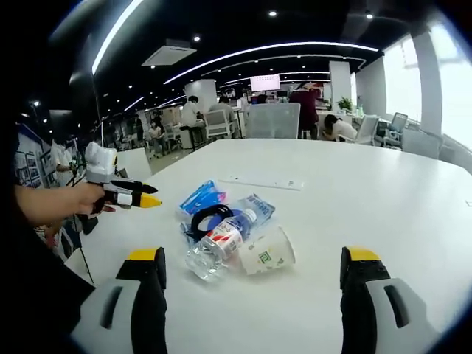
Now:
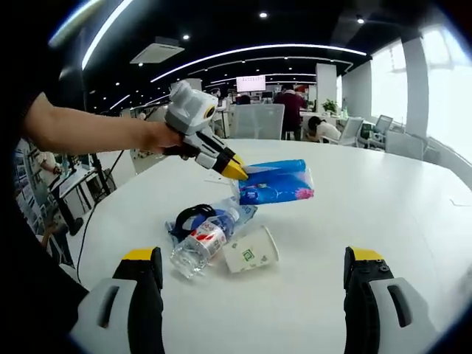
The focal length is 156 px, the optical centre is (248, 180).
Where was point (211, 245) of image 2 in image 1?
[227, 247]
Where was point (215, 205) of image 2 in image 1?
[232, 205]
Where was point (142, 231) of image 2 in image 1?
[157, 231]
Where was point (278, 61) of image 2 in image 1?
[291, 60]
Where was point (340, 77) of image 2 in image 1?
[353, 74]
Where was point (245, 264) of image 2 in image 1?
[261, 266]
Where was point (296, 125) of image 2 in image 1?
[312, 123]
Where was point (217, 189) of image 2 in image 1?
[234, 189]
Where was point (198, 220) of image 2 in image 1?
[215, 221]
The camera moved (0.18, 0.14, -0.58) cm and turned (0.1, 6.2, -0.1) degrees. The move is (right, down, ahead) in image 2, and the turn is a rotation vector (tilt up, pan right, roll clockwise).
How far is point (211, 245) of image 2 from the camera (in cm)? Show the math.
Same point in image 1: (227, 247)
Lens distortion: too large to triangulate
Estimated depth ≈ 27.9 cm
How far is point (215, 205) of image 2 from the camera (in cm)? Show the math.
Same point in image 1: (232, 205)
Lens distortion: small
Without the rotation = (232, 205) rotated by (-0.1, -6.2, 0.1) degrees = (215, 206)
Shift in y = 206 - 205 = 1 px, too small to triangulate
Estimated depth ≈ 43.4 cm
